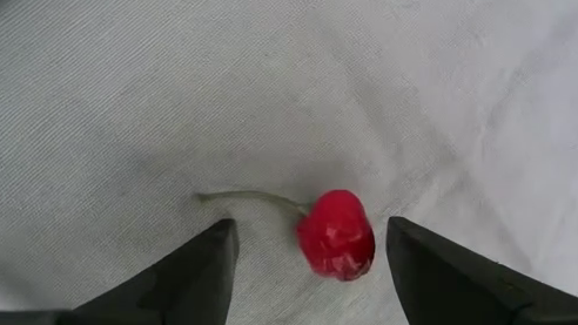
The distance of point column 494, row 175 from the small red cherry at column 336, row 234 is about 0.065 meters.
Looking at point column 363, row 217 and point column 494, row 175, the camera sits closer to point column 363, row 217.
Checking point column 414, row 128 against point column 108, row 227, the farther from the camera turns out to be point column 414, row 128.
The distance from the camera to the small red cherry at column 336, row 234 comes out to 0.096 meters.
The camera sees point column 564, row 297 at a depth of 0.063 meters.
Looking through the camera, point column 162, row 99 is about 0.096 meters away.
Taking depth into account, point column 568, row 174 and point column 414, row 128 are 0.065 meters apart.
